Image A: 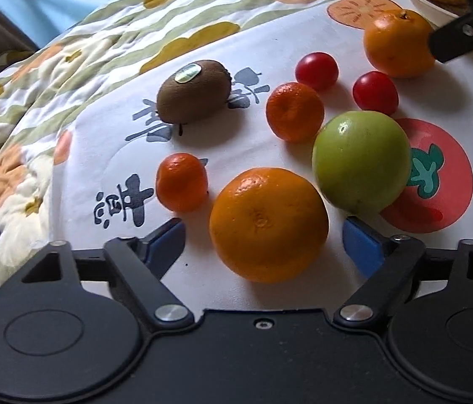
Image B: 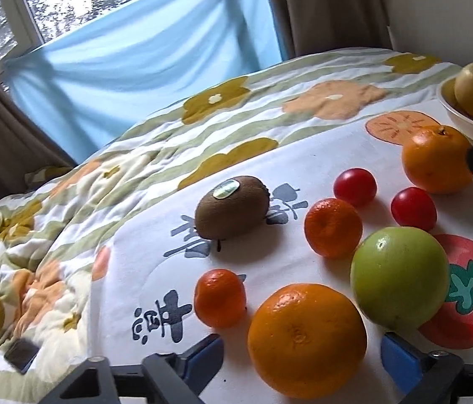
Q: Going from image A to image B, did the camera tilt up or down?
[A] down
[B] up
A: B
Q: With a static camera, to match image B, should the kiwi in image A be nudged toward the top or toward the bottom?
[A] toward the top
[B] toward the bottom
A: B
